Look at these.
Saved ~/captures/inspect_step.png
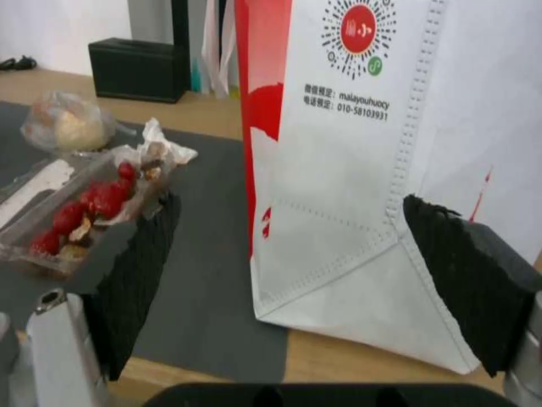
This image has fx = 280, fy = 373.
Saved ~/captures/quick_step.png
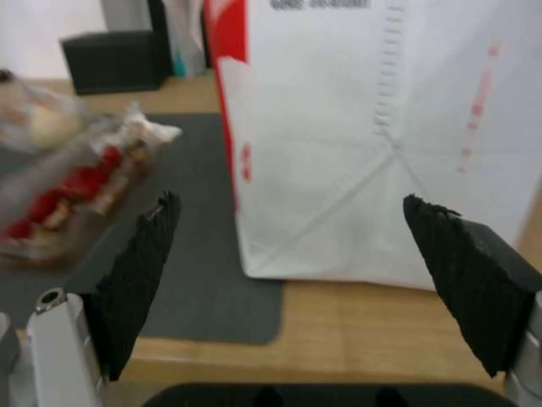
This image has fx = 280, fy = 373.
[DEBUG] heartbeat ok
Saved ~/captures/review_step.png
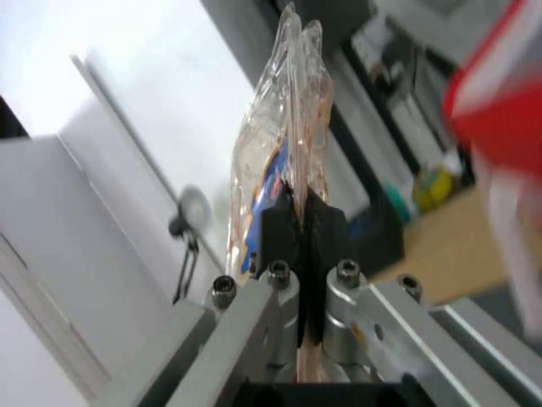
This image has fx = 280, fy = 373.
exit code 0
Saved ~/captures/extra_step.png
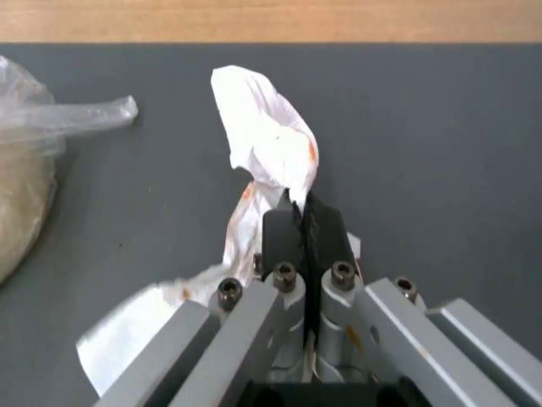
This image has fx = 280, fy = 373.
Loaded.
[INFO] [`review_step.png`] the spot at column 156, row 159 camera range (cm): 109.6
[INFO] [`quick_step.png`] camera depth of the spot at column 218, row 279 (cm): 24.7
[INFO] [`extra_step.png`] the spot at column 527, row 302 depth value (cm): 10.3
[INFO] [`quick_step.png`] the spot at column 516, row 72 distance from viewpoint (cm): 15.4
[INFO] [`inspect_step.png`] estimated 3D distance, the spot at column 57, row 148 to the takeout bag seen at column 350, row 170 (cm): 47.9
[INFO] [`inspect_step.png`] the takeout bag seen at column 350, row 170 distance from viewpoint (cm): 19.6
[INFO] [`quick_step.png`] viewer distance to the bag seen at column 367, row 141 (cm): 17.8
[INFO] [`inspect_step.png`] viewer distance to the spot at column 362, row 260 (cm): 21.3
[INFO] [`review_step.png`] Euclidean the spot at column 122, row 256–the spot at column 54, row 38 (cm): 68.6
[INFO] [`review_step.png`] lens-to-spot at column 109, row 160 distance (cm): 115.6
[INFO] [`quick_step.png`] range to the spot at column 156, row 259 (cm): 10.0
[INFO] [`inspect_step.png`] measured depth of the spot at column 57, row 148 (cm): 44.7
